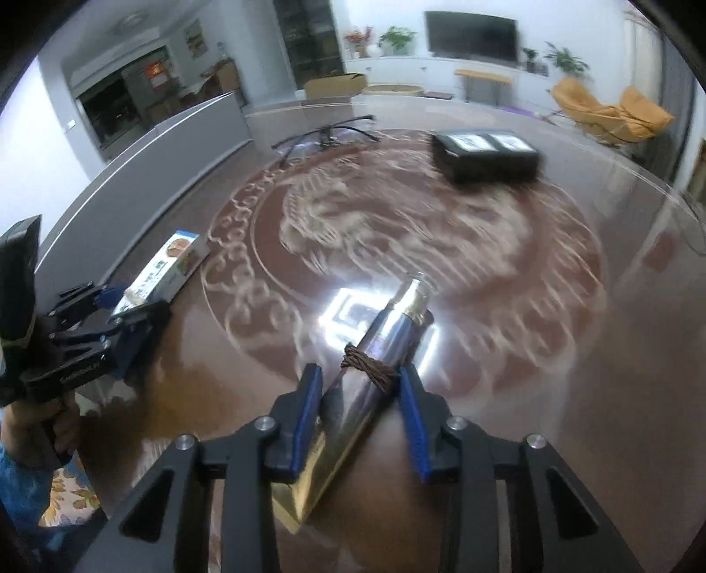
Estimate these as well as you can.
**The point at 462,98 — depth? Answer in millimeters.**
1925 millimeters

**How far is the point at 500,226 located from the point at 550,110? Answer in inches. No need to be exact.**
108 inches

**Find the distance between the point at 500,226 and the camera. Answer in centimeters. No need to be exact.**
17 centimeters

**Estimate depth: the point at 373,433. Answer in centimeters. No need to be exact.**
11 centimeters

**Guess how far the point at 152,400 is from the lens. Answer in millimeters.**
135 millimeters

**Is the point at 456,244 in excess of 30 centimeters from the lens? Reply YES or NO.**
NO

